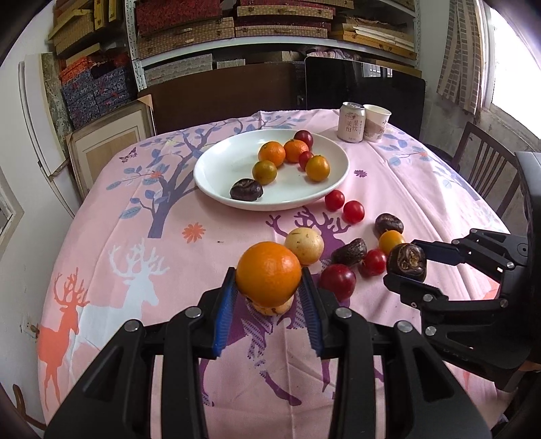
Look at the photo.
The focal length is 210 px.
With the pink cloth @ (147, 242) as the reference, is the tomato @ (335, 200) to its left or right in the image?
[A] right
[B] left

[A] right

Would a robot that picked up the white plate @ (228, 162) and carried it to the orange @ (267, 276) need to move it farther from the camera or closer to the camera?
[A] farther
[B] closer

[B] closer

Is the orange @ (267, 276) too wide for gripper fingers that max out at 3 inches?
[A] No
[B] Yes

[A] No

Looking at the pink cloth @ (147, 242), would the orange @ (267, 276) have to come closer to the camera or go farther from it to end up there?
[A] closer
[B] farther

[B] farther

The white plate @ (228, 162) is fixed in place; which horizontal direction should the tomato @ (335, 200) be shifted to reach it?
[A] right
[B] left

[B] left

